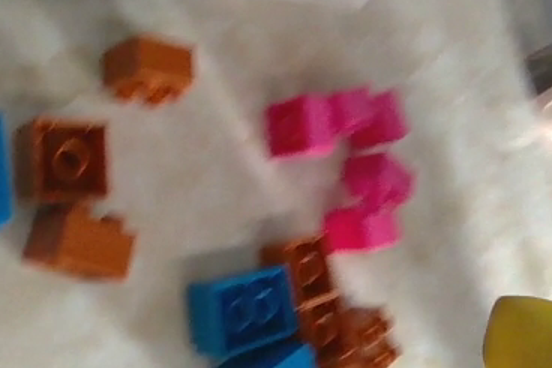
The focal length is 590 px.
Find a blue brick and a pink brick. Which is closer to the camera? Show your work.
Blue brick: at (245, 313), depth ~ 27.4 cm
Pink brick: at (297, 122), depth ~ 31.9 cm
Depths: 27.4 < 31.9
Answer: blue brick
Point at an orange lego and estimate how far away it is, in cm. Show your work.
Location: (147, 69)
Opposite edges: (104, 71), (192, 71)
Span in pixels = 192 - 104 = 88 px
True span ~ 4.1 cm
Distance from the camera = focal length * true span / span in pixels = 590 * 4.1 / 88 = 27.5 cm
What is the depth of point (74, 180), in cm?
23.5
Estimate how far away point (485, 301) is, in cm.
44.7
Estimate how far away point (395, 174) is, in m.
0.354
